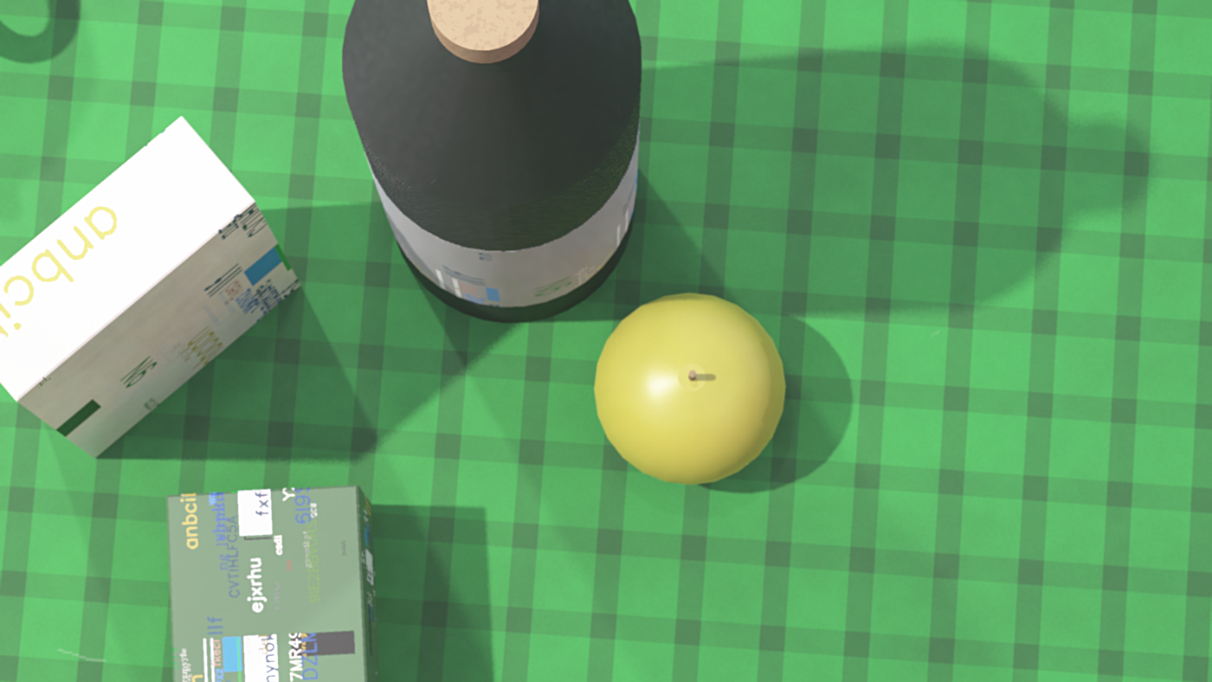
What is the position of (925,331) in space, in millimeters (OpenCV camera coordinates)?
(114, -4, 1253)

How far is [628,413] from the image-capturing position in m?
1.20

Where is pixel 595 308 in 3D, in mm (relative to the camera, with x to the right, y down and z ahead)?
(-4, -12, 1254)

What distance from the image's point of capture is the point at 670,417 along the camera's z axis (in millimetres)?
1190

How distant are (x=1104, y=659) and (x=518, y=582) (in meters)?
0.21

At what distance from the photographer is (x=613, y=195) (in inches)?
43.47

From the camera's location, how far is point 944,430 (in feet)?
4.09

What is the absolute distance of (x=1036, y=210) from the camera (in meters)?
1.26

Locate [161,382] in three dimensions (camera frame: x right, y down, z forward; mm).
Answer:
(-154, 14, 1219)

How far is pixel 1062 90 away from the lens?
1.26 meters

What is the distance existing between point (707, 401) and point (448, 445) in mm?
109

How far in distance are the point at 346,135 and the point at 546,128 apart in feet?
0.90

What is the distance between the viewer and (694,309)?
47.31 inches

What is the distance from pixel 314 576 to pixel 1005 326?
26.7cm

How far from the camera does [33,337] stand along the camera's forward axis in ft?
3.55

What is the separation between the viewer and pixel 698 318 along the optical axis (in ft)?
3.93

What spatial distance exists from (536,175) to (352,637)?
8.71 inches

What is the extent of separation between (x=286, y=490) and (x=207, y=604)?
4.6 centimetres
